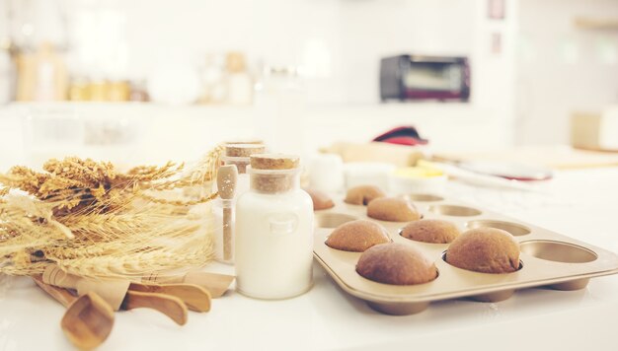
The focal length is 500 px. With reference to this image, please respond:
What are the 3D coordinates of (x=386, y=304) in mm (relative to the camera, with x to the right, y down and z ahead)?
(79, 131, 513)

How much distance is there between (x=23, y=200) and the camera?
51cm

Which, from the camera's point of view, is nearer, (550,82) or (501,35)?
(501,35)

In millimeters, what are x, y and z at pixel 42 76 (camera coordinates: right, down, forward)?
(-1590, -593, 3008)

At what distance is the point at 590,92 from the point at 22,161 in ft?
16.7

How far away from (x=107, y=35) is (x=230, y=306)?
3156mm

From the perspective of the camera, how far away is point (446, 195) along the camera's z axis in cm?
113

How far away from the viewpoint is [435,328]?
50 cm

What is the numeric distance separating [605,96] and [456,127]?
2451mm

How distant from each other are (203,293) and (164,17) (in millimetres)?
3147

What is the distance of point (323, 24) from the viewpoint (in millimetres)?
3656

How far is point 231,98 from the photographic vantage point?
325 centimetres

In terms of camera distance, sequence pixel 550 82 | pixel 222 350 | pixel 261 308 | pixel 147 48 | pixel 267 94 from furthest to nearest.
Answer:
pixel 550 82 → pixel 147 48 → pixel 267 94 → pixel 261 308 → pixel 222 350

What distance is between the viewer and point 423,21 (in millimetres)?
3920

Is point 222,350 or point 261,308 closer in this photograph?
point 222,350

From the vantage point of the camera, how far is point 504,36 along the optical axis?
12.1ft

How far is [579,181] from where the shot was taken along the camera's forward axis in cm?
140

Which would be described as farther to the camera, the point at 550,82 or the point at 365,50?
the point at 550,82

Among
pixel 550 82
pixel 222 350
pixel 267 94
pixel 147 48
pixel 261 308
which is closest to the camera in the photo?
pixel 222 350

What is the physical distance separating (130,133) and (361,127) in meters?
1.46

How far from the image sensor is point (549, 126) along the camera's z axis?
188 inches

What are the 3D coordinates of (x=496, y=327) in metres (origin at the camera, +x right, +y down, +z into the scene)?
(0.19, 0.15, 0.50)

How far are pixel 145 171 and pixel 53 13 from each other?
3143 millimetres
